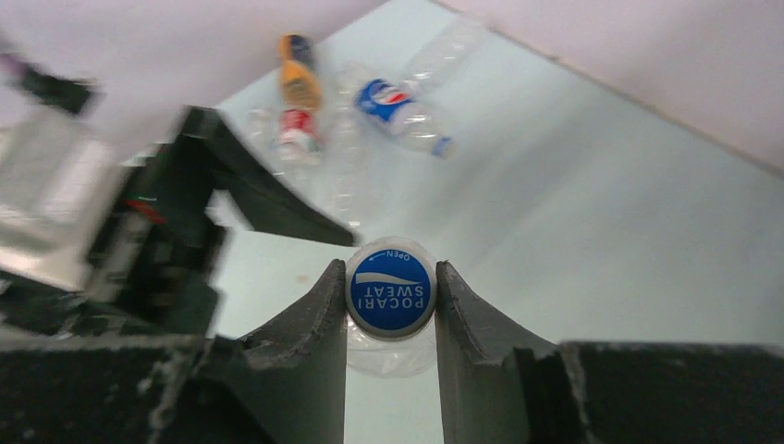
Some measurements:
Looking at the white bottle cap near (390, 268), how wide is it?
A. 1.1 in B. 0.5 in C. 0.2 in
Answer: A
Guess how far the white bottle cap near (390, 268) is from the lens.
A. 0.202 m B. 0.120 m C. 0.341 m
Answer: B
